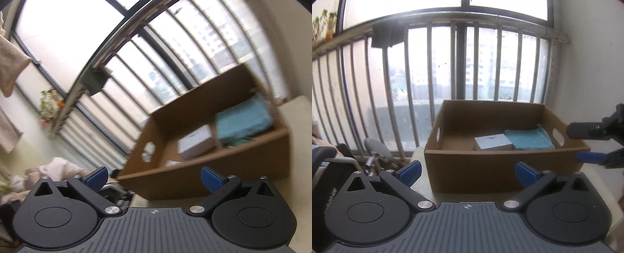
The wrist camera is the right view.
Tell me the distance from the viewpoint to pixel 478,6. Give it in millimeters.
592 mm
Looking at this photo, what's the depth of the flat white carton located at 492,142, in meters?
0.424 m
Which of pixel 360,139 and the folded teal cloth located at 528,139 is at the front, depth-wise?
The folded teal cloth located at 528,139
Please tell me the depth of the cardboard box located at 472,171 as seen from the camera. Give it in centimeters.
26.0 cm
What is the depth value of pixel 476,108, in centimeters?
49.4 cm
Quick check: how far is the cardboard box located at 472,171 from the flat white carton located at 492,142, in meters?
0.179 m
